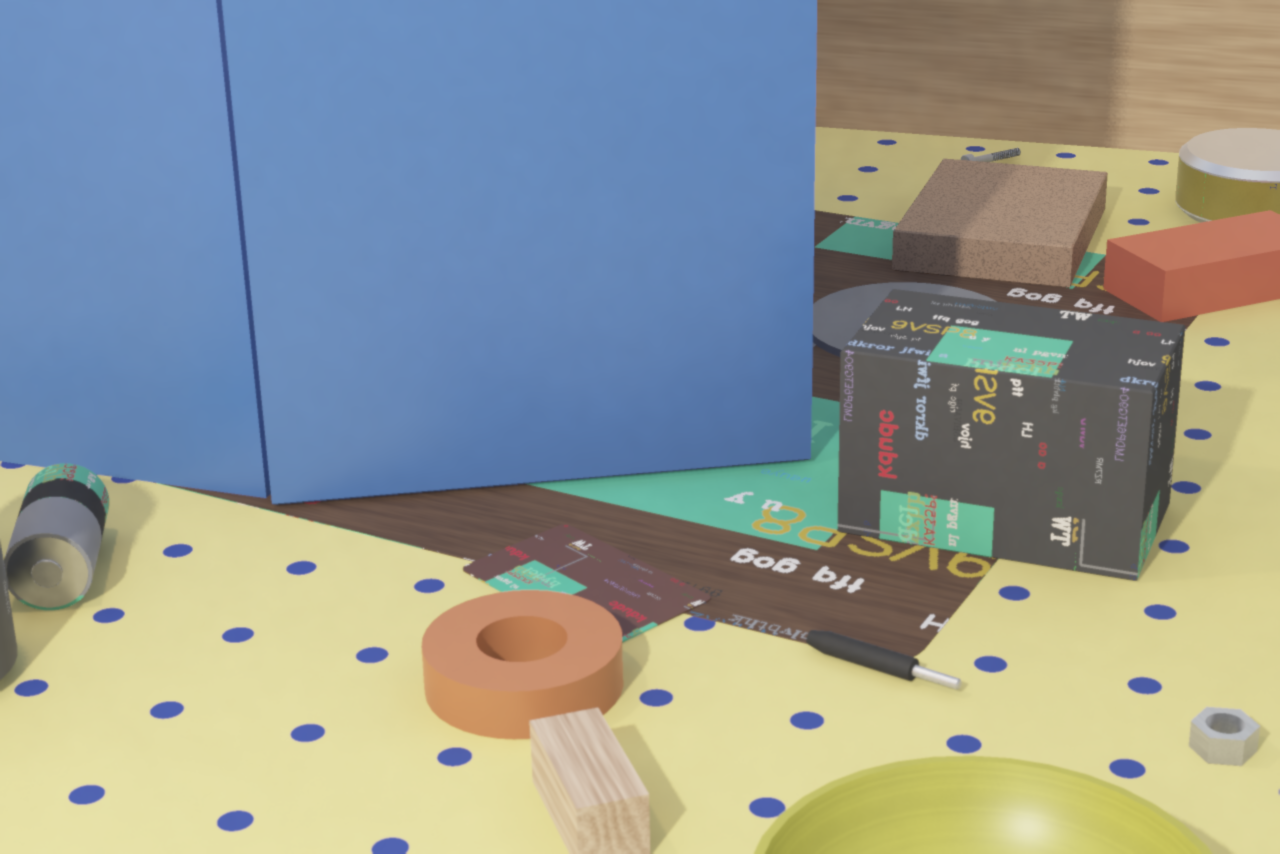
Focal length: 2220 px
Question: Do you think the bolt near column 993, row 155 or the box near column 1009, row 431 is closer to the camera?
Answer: the box

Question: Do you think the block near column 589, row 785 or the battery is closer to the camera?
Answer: the block

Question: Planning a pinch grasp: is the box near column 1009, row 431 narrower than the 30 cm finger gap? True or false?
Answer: true

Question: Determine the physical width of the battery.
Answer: 3.2 cm

